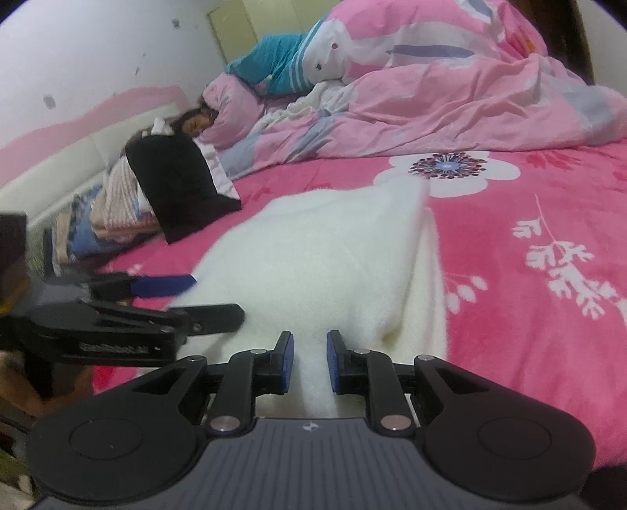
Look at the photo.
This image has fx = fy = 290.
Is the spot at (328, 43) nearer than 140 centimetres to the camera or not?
Yes
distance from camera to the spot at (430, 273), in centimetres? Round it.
19 centimetres
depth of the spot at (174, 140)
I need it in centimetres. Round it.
58 centimetres
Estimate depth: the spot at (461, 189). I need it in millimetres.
354 millimetres
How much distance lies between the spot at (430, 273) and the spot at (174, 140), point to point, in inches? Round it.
25 inches
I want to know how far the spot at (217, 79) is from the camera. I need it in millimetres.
910 millimetres
